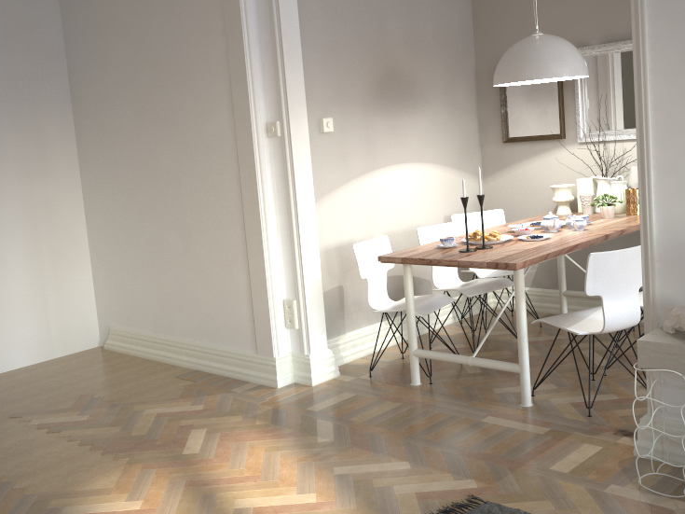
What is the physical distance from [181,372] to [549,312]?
2681mm

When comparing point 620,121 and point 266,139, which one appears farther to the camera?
point 620,121

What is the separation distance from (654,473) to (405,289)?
5.51 feet

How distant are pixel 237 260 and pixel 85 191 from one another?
1.73m

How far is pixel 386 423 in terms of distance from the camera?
4094 millimetres

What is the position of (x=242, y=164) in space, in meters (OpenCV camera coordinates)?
(-0.58, -0.53, 4.73)

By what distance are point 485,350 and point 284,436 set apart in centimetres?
173

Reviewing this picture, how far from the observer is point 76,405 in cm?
476

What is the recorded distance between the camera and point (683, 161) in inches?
127

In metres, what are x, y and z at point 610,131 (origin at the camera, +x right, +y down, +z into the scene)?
(1.77, -0.83, 5.58)

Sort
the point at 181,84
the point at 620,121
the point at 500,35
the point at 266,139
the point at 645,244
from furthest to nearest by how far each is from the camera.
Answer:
1. the point at 500,35
2. the point at 620,121
3. the point at 181,84
4. the point at 266,139
5. the point at 645,244

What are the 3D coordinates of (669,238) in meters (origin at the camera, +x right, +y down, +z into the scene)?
(1.27, -0.07, 3.31)

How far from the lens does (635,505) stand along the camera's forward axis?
309 centimetres

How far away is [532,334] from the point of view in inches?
219

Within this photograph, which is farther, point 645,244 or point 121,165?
point 121,165

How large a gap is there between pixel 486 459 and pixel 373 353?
1875 mm

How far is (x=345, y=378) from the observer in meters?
4.90

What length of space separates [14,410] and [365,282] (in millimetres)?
2287

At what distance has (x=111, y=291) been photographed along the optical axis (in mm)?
5963

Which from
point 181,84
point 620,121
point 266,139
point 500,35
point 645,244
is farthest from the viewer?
point 500,35

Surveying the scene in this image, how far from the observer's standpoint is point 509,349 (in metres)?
5.25

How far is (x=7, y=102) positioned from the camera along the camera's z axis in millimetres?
5565

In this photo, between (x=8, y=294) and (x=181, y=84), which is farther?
(x=8, y=294)
